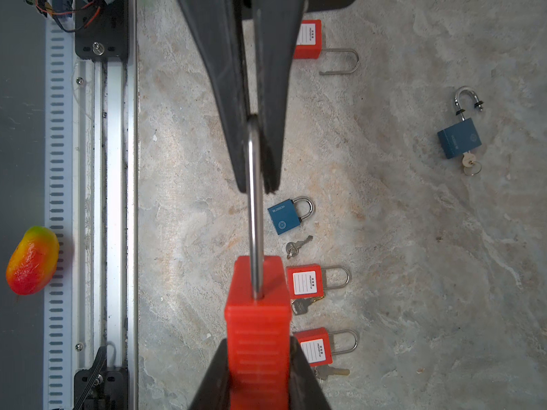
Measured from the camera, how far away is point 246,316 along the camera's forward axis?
0.064 metres

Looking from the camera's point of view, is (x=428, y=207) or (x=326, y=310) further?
(x=428, y=207)

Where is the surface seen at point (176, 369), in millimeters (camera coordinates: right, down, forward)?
(-140, 221, 307)

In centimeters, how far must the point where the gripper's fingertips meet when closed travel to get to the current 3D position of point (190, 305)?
26.3

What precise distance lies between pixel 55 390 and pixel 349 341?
0.426 meters

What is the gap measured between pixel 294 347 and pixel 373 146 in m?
0.328

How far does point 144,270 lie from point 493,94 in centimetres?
55.5

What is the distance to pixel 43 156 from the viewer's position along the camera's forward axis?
30.8 centimetres

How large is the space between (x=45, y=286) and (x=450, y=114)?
1.989 ft

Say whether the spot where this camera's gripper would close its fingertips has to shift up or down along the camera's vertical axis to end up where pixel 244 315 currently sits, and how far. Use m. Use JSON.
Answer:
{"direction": "up", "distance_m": 0.027}

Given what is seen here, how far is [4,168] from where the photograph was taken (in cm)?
30.2

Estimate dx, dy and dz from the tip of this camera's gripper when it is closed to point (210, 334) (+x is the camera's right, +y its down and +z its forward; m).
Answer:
(-0.081, 0.118, 0.224)

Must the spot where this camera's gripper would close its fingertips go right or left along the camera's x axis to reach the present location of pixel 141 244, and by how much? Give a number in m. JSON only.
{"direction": "left", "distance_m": 0.182}

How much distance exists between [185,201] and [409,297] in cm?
34.6

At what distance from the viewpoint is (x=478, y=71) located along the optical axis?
0.373 meters

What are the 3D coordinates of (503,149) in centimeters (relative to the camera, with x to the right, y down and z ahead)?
(32.6, -7.3, 36.7)

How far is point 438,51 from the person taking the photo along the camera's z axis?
0.370m

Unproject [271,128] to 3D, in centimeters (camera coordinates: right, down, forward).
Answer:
(-0.1, -2.0, 6.9)

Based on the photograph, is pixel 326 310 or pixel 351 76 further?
pixel 351 76

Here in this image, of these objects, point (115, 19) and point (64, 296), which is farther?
point (115, 19)

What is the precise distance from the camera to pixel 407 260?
344 mm

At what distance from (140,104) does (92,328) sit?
1.019ft

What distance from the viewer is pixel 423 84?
1.197 feet

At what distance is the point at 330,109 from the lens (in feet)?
1.151

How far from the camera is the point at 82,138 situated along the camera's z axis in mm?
315
